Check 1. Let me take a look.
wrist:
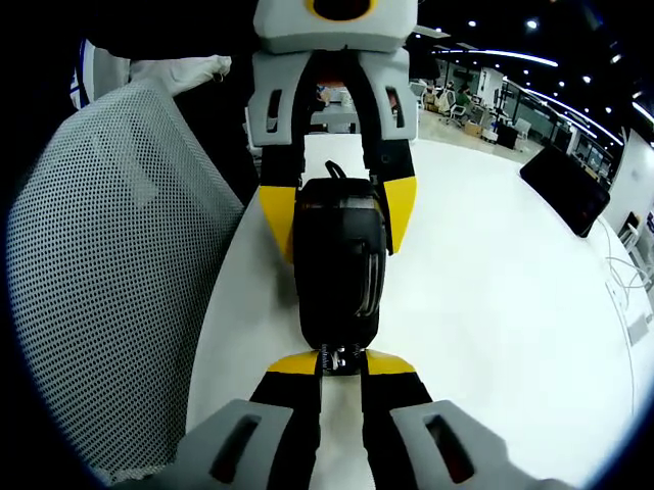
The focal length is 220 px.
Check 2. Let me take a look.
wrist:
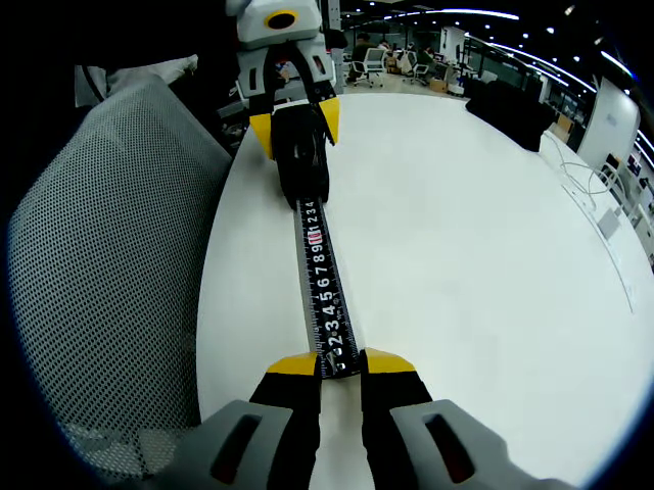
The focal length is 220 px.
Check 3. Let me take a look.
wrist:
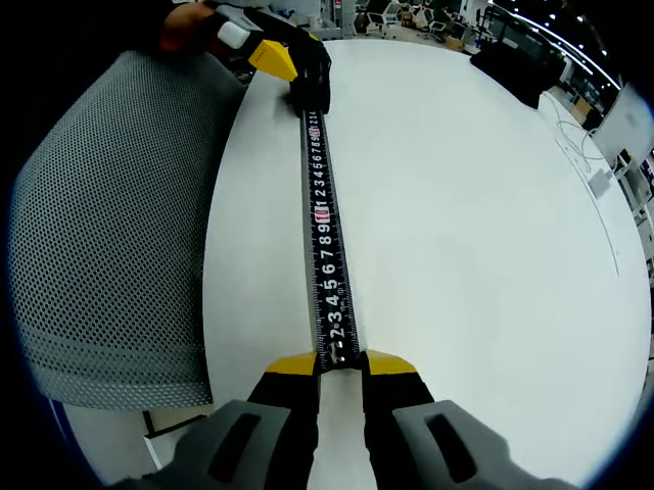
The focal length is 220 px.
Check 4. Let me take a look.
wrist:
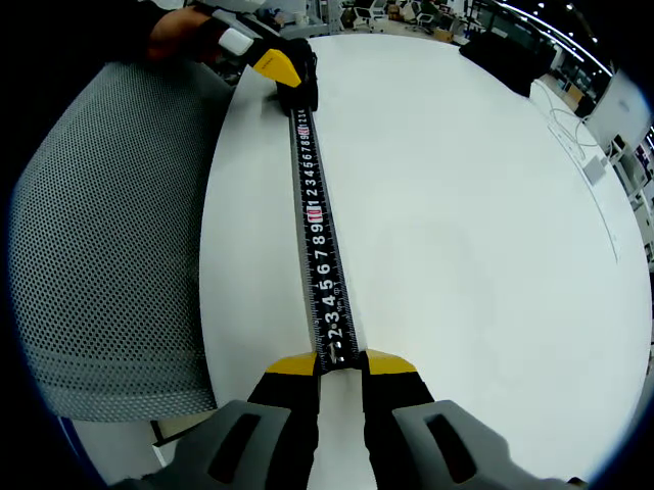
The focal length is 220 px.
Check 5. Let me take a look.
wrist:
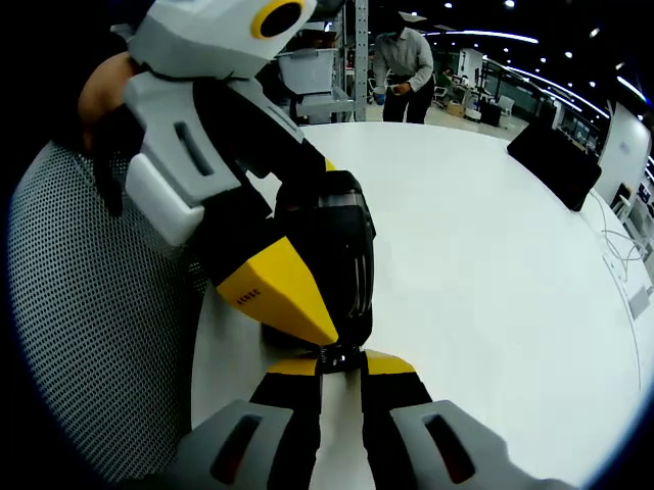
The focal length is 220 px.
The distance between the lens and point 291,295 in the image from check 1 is 158 millimetres.
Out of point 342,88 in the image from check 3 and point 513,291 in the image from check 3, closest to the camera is point 513,291 in the image from check 3.
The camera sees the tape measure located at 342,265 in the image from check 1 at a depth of 92 millimetres.
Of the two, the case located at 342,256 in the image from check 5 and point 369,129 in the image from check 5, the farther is point 369,129 in the image from check 5.
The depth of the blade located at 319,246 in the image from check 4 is 144 millimetres.
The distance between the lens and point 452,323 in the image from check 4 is 127 millimetres.
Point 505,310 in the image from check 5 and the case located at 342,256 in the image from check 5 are 149 millimetres apart.
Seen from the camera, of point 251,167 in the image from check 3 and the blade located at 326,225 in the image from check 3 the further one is point 251,167 in the image from check 3.
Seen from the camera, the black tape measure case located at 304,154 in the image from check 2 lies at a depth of 161 millimetres.
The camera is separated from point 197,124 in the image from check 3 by 194 millimetres.
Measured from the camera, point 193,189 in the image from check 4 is 192 millimetres away.
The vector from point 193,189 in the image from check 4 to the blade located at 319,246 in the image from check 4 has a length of 163 millimetres.
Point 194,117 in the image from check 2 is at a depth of 221 millimetres.
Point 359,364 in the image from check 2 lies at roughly 106 millimetres from the camera.
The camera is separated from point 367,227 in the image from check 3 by 158 millimetres.
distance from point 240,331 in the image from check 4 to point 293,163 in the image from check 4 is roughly 142 millimetres
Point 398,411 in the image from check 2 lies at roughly 52 millimetres from the camera.
